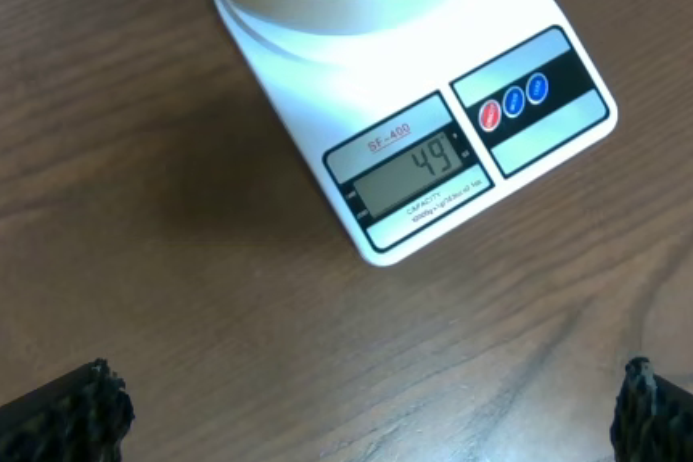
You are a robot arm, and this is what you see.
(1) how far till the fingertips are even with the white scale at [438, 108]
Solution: 18.3 centimeters.
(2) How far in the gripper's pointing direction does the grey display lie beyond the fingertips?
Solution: 16.8 centimeters.
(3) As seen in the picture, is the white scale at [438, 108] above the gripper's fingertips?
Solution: Yes.
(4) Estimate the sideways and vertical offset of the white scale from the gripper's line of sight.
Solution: 3.1 centimeters to the right, then 0.7 centimeters up.
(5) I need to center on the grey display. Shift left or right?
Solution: Right.
